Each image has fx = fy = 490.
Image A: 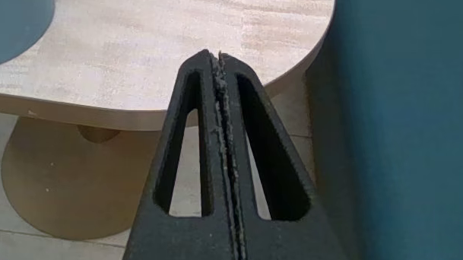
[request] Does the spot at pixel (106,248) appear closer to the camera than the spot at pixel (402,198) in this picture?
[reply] Nope.
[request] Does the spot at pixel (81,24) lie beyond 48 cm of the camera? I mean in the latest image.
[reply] Nope.
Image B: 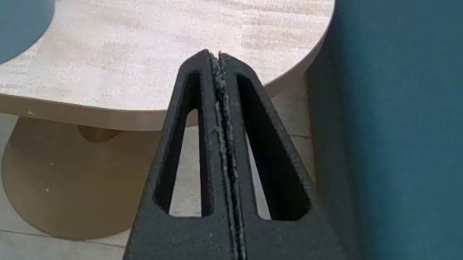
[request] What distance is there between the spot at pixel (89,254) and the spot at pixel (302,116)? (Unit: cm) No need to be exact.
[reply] ~58 cm
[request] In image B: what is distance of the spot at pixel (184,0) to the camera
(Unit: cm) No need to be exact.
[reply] It's roughly 35 cm from the lens.
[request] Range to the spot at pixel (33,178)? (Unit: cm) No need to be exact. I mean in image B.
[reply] The depth is 106 cm.
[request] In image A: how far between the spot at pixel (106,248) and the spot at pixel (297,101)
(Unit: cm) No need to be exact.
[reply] Straight line: 57 cm.
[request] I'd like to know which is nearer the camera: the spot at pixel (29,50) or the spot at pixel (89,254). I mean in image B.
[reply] Looks like the spot at pixel (29,50).
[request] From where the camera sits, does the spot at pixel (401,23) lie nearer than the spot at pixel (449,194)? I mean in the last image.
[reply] Nope.
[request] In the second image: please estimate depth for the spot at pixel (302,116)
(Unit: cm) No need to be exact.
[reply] Roughly 120 cm from the viewpoint.
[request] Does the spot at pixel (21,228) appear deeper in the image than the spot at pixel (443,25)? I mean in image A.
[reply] Yep.
